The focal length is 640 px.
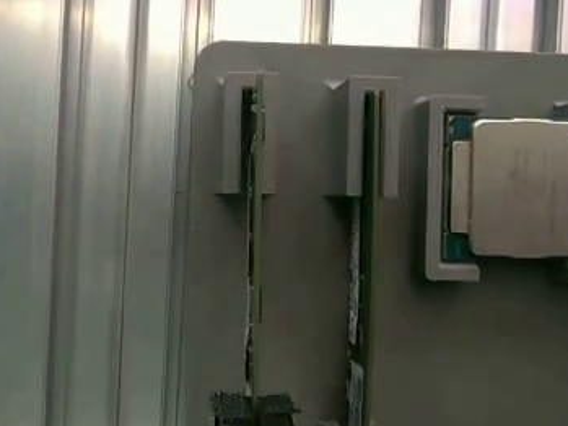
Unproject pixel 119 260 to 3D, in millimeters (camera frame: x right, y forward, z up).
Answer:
(-55, 211, -16)

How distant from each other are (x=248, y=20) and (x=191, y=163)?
0.169 feet

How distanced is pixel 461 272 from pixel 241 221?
0.071 metres

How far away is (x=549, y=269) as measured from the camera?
222mm

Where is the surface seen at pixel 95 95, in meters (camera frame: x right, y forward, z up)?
(-0.063, 0.209, 0.039)

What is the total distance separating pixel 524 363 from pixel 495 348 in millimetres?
12

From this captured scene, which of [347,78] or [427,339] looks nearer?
[347,78]

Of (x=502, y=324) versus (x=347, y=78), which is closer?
(x=347, y=78)

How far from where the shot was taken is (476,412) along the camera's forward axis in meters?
0.220

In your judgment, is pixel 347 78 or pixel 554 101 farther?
pixel 554 101

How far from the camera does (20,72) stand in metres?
0.205

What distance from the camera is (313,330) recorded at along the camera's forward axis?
21.1 centimetres

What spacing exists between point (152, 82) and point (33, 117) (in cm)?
4.1

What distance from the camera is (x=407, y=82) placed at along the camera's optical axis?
0.705ft

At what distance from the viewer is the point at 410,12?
22.1 cm

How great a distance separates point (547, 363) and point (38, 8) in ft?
0.681

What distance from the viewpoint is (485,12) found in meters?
0.226

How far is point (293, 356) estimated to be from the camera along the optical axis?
211 mm

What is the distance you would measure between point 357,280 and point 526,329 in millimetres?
65

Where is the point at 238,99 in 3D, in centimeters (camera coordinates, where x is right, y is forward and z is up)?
(-1.4, 18.7, 3.3)

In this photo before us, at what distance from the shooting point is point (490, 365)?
220mm
